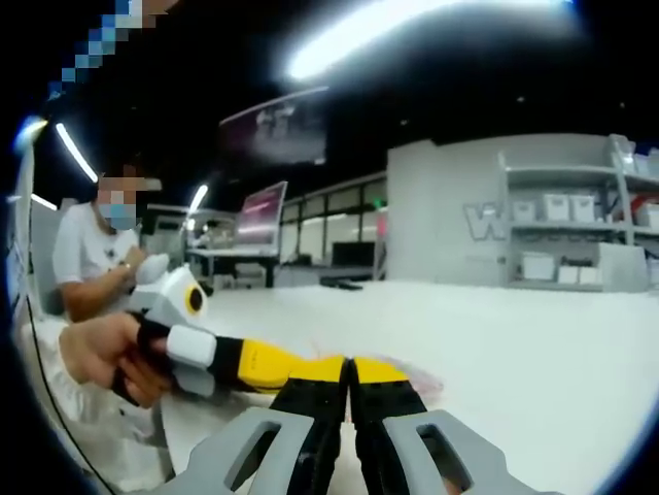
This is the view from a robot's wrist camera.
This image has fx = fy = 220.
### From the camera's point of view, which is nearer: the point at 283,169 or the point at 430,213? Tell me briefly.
Looks like the point at 283,169.

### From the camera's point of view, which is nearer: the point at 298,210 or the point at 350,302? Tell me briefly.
Looks like the point at 350,302.

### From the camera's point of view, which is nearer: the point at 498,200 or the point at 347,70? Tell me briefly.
Looks like the point at 347,70.

